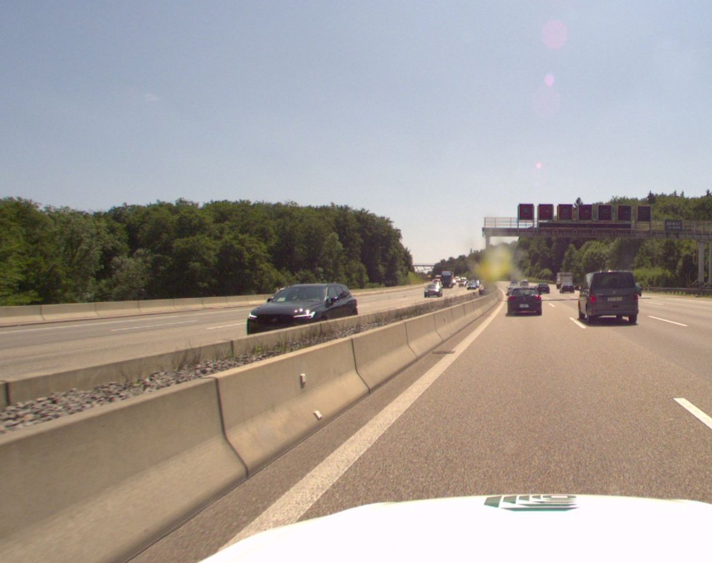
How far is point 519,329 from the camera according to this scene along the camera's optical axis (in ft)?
59.6

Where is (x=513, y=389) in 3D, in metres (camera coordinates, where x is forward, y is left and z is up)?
(7.86, -2.29, -1.55)

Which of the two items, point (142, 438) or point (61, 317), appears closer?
point (142, 438)

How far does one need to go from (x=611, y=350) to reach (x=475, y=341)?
4.30 m

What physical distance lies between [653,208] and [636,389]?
158 feet

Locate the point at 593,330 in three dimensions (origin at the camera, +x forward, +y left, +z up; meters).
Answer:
(16.88, -7.61, -1.55)

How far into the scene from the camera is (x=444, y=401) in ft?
24.3

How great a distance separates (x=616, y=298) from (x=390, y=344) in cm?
1087

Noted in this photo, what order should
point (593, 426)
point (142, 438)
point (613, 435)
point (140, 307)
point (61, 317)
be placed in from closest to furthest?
point (142, 438)
point (613, 435)
point (593, 426)
point (61, 317)
point (140, 307)

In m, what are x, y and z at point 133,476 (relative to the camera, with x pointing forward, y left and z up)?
(4.04, 1.27, -1.19)

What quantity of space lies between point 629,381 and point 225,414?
5806 millimetres

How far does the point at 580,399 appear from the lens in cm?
682

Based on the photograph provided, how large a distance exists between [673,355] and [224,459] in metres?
9.18

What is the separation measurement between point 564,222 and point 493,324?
34158mm

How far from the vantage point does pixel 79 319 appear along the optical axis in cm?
3459

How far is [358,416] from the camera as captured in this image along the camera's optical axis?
6.88 m

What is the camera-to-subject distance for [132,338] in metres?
21.4

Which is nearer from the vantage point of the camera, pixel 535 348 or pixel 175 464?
pixel 175 464

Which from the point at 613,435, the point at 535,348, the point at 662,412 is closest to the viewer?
the point at 613,435

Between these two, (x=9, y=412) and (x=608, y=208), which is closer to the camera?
(x=9, y=412)

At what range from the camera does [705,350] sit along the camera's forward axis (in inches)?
420

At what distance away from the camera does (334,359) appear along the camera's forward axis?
25.1 feet

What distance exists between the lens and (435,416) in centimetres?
662
